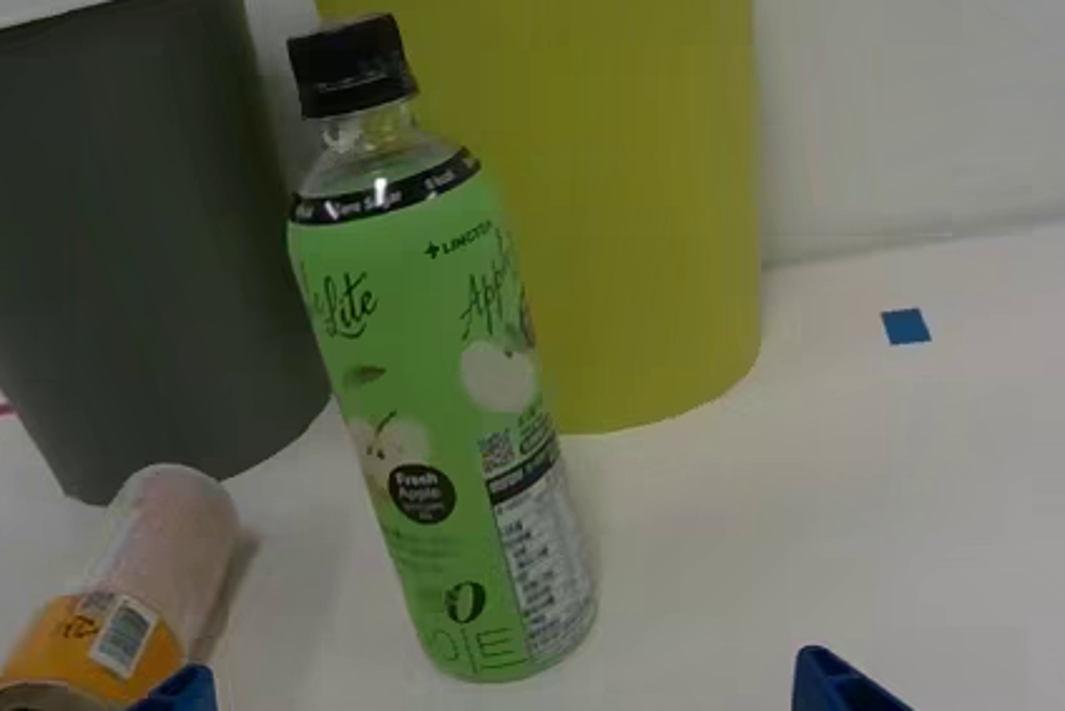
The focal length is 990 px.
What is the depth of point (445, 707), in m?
0.324
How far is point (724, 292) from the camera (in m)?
0.445
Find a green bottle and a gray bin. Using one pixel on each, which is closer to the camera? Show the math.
Green bottle: pixel (433, 395), depth ≈ 27.3 cm
Gray bin: pixel (106, 234), depth ≈ 42.4 cm
Compare the depths: 27.3 < 42.4
Closer to the camera: green bottle
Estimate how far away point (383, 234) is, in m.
0.254
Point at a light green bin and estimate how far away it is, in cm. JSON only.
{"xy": [566, 136], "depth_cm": 38.0}
